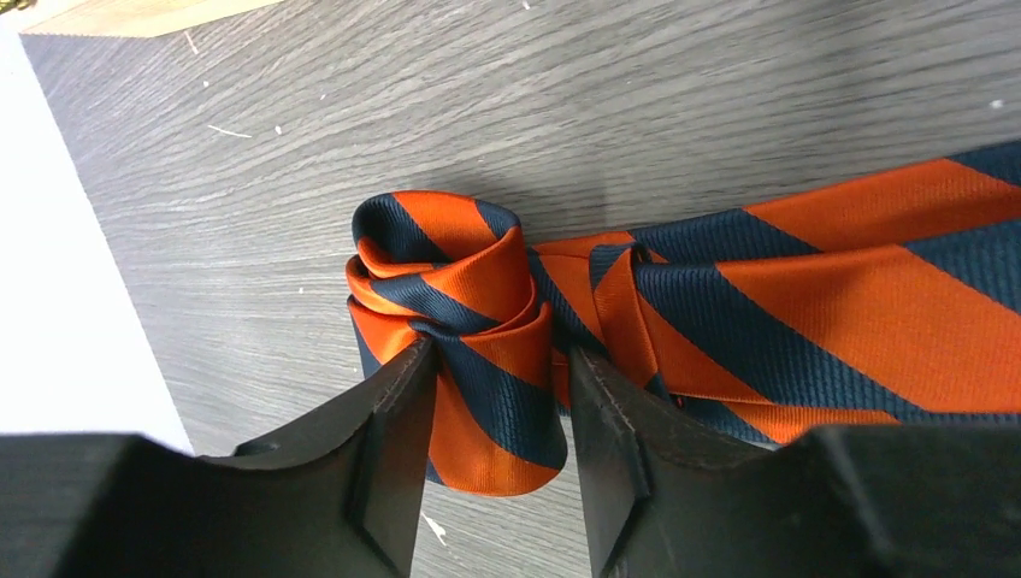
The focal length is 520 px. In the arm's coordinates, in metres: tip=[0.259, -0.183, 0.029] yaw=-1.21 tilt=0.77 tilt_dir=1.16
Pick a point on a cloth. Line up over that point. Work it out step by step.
Cloth: pixel (809, 310)
Going straight down, the gripper lands at: (501, 354)
Error right in the picture: about 0.074 m
Error up in the picture: about 0.031 m
Picture right, in the arm's axes = (cos(yaw), sin(yaw)) = (cos(-1.21), sin(-1.21)) = (0.353, -0.936)
Picture up, in the arm's axes = (-sin(yaw), cos(yaw)) = (0.936, 0.353)
Move = error right * picture right + error up * picture up = 0.074 * (0.353, -0.936) + 0.031 * (0.936, 0.353) = (0.055, -0.058) m
Goal = tip + move = (0.259, -0.183) + (0.055, -0.058) = (0.314, -0.241) m
Distance to move = sqrt(0.055^2 + (-0.058)^2) = 0.080 m
Lined up before moving (within 0.02 m)? 0.080 >= 0.02, so no
